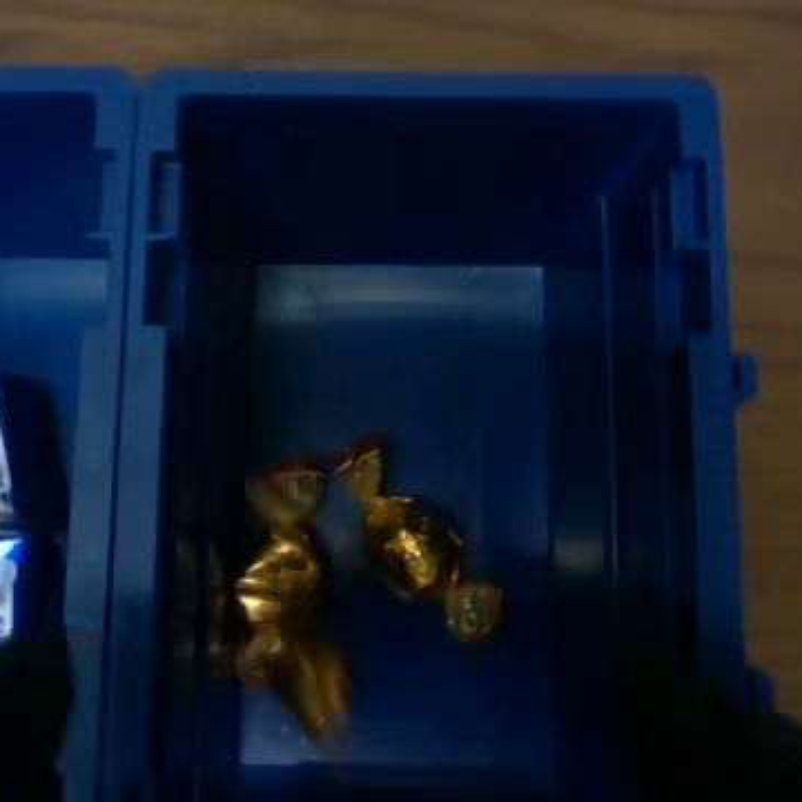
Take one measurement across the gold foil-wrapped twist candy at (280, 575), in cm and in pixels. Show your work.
Physical span ≈ 5.9 cm
Edge pixels: (270, 473), (294, 713)
Span in the image = sqrt((294 - 270)^2 + (713 - 473)^2) = 241 px
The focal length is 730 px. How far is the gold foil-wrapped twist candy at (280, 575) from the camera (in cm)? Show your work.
Distance = focal length * physical span / span in the image = 730 * 5.9 / 241 = 17.9 cm
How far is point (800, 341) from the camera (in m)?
0.206
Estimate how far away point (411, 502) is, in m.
0.188
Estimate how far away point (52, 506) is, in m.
0.181
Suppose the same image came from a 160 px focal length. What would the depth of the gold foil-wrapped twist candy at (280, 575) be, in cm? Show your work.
Distance = focal length * physical span / span in the image = 160 * 5.9 / 241 = 3.9 cm
